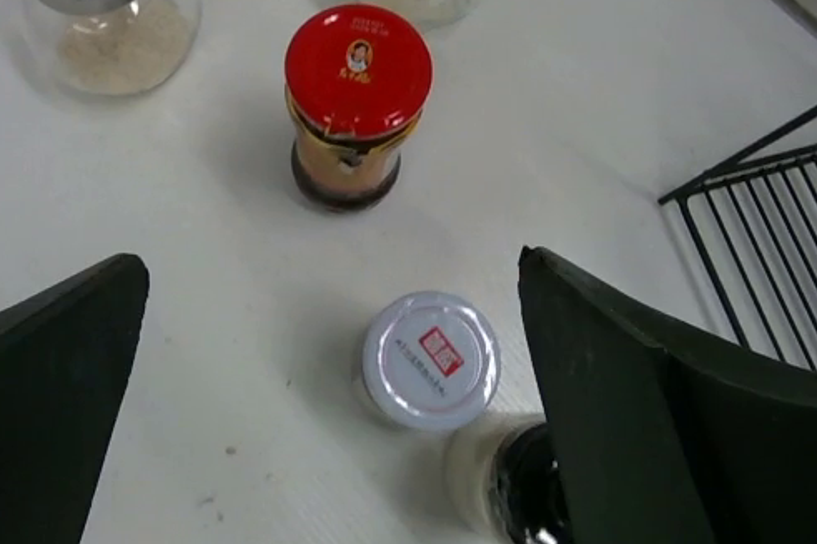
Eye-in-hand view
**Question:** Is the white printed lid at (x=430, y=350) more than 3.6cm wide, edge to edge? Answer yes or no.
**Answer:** Yes.

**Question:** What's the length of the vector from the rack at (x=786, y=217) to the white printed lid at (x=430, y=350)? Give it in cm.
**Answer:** 28.5cm.

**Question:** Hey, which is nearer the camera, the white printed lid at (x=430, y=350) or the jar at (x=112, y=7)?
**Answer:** The white printed lid.

